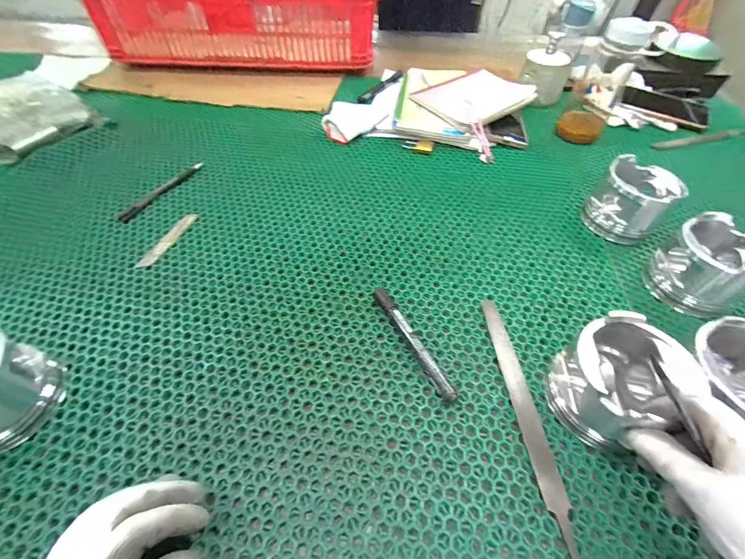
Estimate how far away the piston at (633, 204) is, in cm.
46.3
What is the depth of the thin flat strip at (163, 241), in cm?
45.2
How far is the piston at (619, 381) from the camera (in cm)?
29.4
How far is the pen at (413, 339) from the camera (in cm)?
35.4
